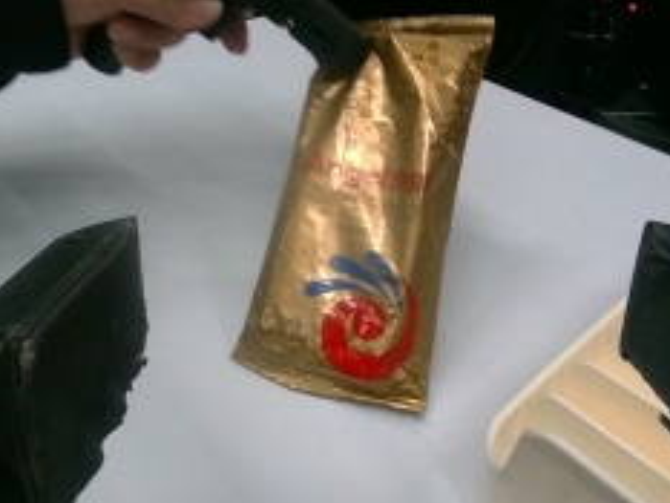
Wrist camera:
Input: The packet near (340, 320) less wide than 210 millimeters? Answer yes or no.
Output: Yes.
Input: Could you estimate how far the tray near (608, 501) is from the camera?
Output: Looks like 17 centimeters.
